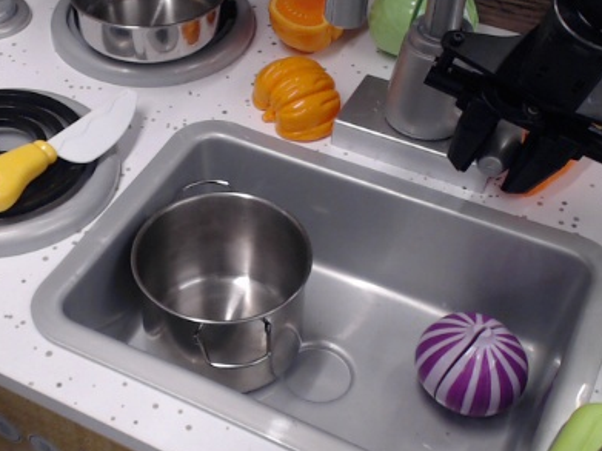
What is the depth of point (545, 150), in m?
0.440
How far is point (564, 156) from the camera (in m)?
0.431
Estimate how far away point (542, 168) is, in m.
0.443
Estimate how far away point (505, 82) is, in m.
0.417
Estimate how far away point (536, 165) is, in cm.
44.5
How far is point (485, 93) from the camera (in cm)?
43.0
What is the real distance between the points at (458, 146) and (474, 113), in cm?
2.7
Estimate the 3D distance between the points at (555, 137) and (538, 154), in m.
0.021
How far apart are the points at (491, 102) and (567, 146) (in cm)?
4.0
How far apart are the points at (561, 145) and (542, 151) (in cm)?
1.8
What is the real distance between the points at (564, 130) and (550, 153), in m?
0.012
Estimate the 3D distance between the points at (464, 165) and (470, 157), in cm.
0.8
